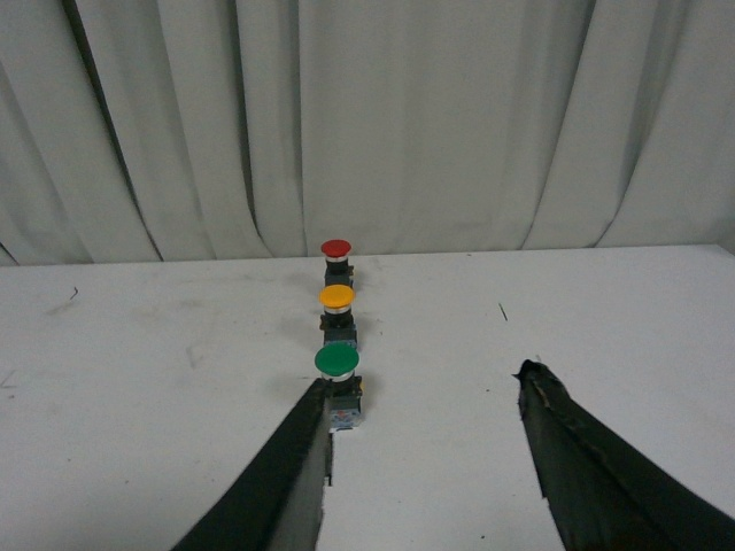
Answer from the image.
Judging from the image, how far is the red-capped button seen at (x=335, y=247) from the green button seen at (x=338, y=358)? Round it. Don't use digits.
twenty-two centimetres
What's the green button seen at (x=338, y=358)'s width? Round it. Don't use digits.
four centimetres
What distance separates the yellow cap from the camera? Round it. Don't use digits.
forty-eight centimetres
